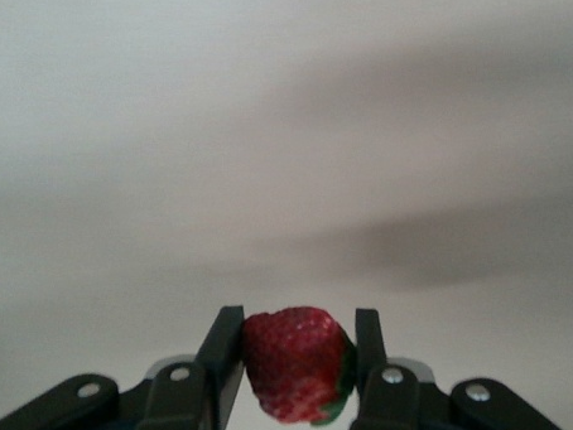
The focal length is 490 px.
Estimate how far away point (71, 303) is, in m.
0.250
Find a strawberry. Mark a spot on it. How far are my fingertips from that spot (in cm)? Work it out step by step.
Where the fingertips would meet: pixel (301, 336), depth ≈ 16.4 cm
Strawberry: pixel (298, 351), depth ≈ 12.8 cm
Ahead = object depth − fingertip depth = 12.8 − 16.4 = -3.6 cm
Right of the fingertips ≈ 0.2 cm
Down from the fingertips ≈ -0.9 cm
Straight-line distance = √(ahead² + right² + down²) = √((-3.6)² + 0.2² + (-0.9)²) = 3.7 cm
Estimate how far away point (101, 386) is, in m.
0.111
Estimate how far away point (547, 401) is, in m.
0.249
